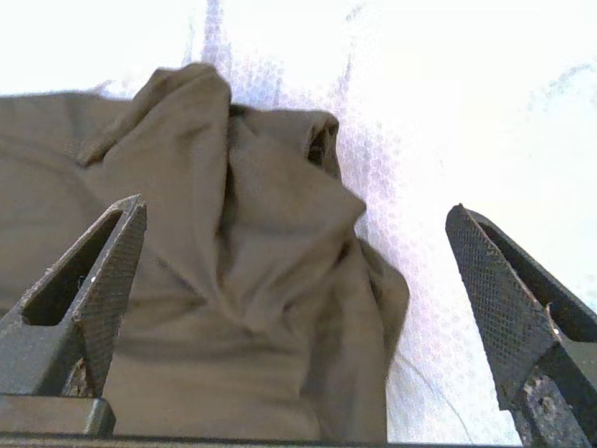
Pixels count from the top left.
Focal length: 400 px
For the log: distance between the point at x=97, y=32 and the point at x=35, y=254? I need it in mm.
Somewhere around 190 mm.
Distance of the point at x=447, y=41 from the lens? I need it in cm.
Roughly 30.3 cm from the viewpoint.
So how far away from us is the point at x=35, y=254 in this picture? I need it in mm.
Depth: 279 mm.
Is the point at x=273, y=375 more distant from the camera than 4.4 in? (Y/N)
Y
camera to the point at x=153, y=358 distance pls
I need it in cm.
That's 25.3 cm.
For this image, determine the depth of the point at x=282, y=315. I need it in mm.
Roughly 245 mm.
